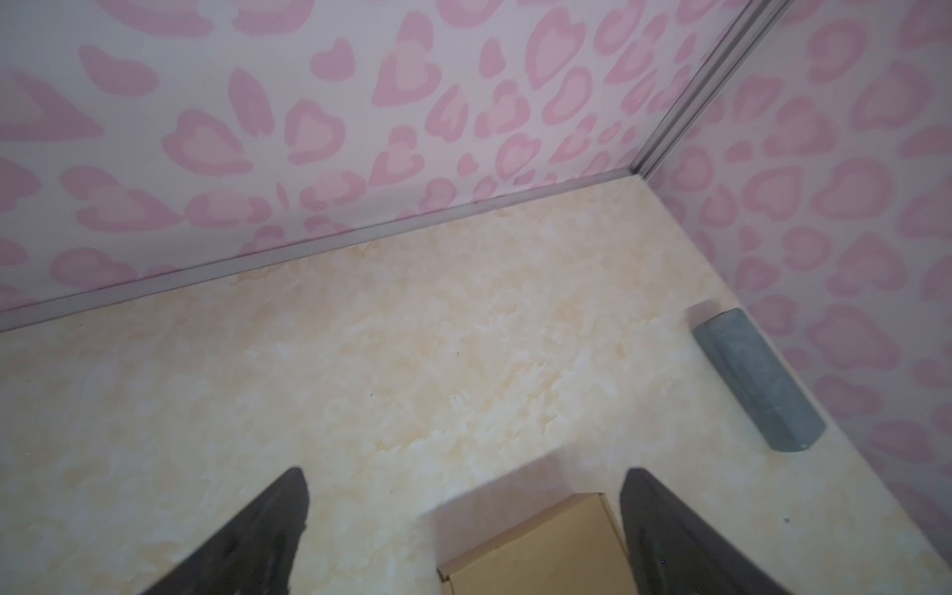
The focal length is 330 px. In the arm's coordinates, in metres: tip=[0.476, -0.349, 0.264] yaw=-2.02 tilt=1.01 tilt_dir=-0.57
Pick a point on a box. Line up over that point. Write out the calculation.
Box: at (560, 552)
Where the gripper would land: (407, 503)
Gap right in the image ≈ 0.123 m
Gap up in the image ≈ -0.034 m
Image right, in the arm's axes = (cos(yaw), sin(yaw)) = (cos(-2.02), sin(-2.02)) = (-0.434, -0.901)
Image up, in the arm's axes = (-sin(yaw), cos(yaw)) = (0.901, -0.434)
Move = gap right * image right + gap up * image up = 0.123 * (-0.434, -0.901) + (-0.034) * (0.901, -0.434) = (-0.084, -0.096) m
Target = tip + move = (0.476, -0.349) + (-0.084, -0.096) = (0.392, -0.445) m
Distance to move = sqrt((-0.084)^2 + (-0.096)^2) = 0.128 m
Lined up before moving (within 0.02 m)? 0.128 >= 0.02, so no
